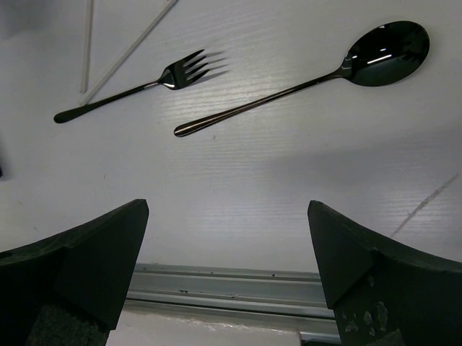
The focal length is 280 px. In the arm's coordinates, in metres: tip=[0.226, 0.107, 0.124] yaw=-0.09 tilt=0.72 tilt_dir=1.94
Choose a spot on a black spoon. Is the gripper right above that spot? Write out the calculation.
Black spoon: pixel (392, 50)
Spot straight below the gripper: (277, 164)
Gap right in the image ~ 0.078 m
Gap up in the image ~ 0.087 m
Image right, in the arm's axes = (cos(yaw), sin(yaw)) = (cos(-0.09), sin(-0.09)) = (0.996, -0.090)
Image up, in the arm's axes = (-sin(yaw), cos(yaw)) = (0.090, 0.996)
Move = gap right * image right + gap up * image up = 0.078 * (0.996, -0.090) + 0.087 * (0.090, 0.996) = (0.086, 0.080) m
New position = tip + move = (0.226, 0.107) + (0.086, 0.080) = (0.312, 0.187) m
Length of the move = sqrt(0.086**2 + 0.080**2) = 0.117 m
Lined up (within 0.02 m)? 0.117 >= 0.02, so no
